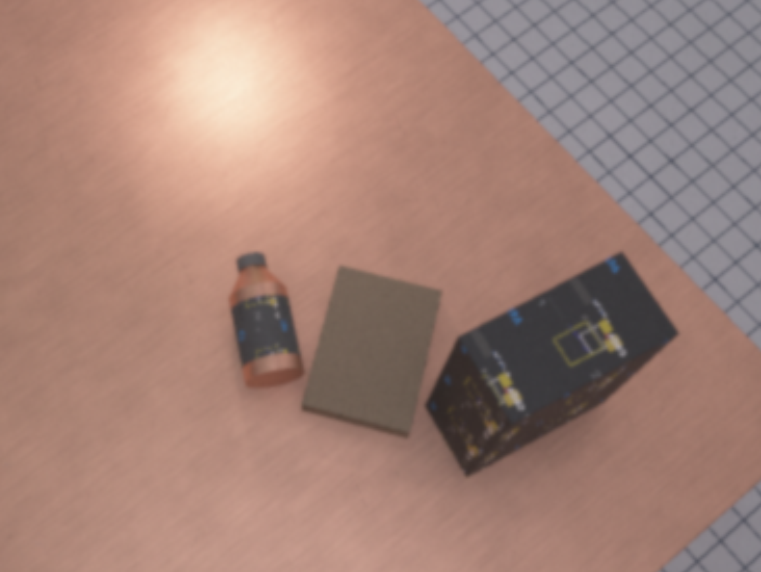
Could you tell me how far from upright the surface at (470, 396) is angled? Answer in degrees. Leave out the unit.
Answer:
0
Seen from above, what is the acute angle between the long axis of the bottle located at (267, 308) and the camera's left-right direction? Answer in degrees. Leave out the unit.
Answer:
77
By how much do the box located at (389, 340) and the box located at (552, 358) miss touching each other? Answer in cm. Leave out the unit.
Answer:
0.9
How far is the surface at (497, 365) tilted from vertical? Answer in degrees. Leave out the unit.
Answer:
90
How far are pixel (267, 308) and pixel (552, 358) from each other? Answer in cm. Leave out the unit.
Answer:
30.0
